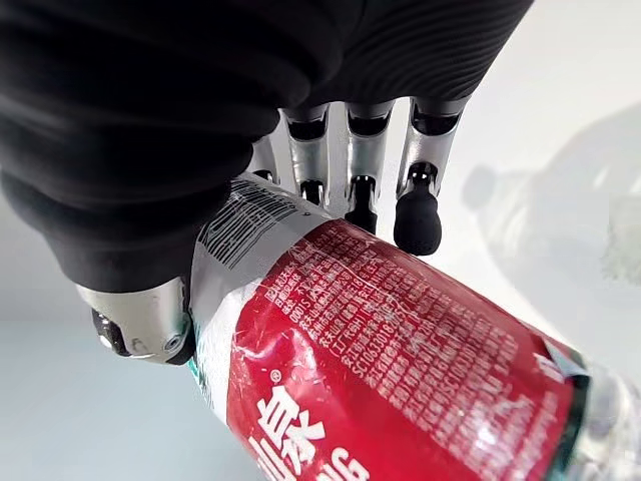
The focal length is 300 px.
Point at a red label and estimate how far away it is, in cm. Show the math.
Location: (377, 370)
Endpoints: (232, 350), (546, 350)
Apparent size = 546 - 232 = 314 px
Physical size ≈ 7.1 cm
Distance from the camera = focal length × physical size / apparent size = 300 × 7.1 / 314 = 6.8 cm
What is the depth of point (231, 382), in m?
0.08
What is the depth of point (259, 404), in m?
0.07
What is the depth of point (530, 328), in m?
0.07
